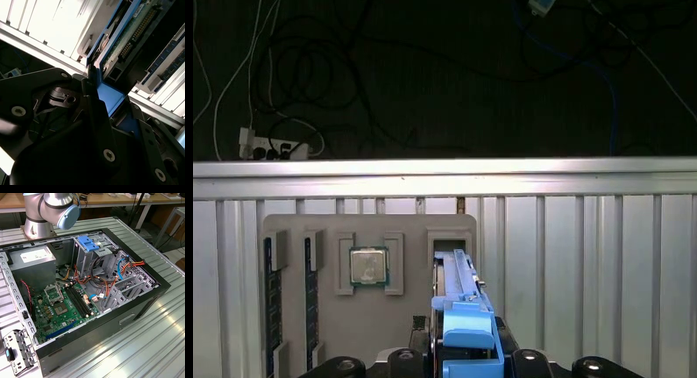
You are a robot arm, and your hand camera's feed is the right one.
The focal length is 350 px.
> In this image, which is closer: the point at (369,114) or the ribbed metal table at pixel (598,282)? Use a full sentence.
From the camera's viewpoint, the closer of the point at (369,114) and the ribbed metal table at pixel (598,282) is the ribbed metal table at pixel (598,282).
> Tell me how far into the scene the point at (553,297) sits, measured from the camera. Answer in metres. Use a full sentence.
The z-distance from the camera to the point at (553,297) is 0.350 metres.
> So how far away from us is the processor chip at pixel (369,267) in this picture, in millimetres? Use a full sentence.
The distance from the camera to the processor chip at pixel (369,267) is 323 millimetres.
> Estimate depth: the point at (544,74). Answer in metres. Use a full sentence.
From the lens, the point at (544,74) is about 1.181 metres away.
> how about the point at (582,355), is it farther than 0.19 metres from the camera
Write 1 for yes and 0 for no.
1
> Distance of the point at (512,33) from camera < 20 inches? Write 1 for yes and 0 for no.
0
